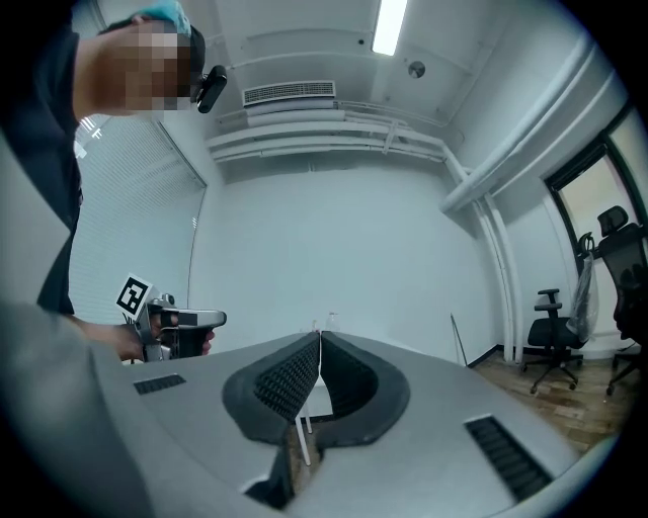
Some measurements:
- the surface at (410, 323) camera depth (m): 1.27
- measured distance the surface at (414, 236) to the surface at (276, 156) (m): 2.10
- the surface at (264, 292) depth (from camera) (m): 1.32
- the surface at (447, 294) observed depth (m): 1.35
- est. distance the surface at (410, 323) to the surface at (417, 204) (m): 1.42
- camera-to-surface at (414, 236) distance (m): 1.56
